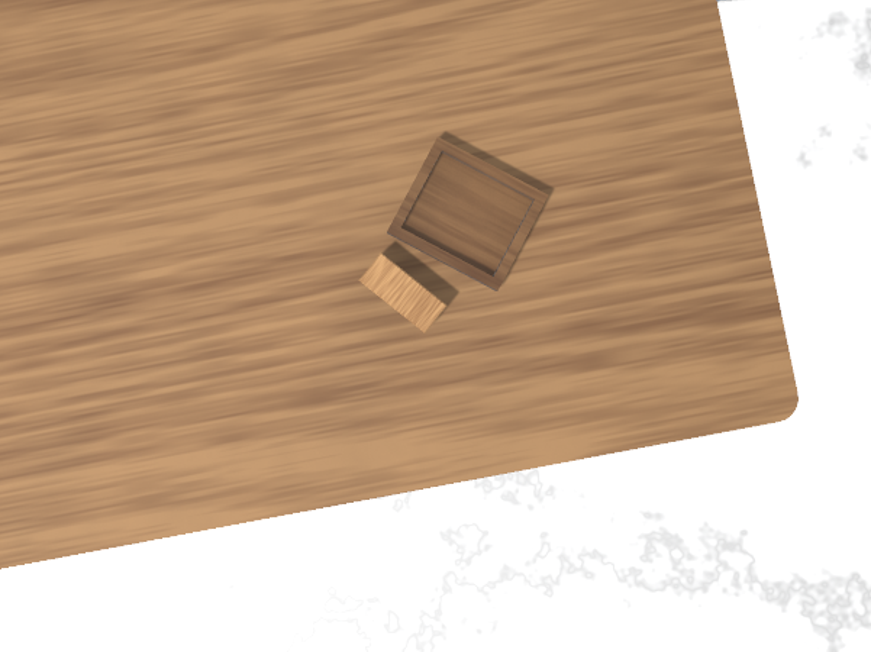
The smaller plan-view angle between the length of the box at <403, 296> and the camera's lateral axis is 39 deg.
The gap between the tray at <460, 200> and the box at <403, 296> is 0.014 meters.
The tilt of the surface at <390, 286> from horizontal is 0 deg.
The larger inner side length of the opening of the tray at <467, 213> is 0.067 meters.
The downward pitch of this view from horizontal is 86 deg.
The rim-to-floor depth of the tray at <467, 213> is 0.008 meters.
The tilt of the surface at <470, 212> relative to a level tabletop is 0 deg.
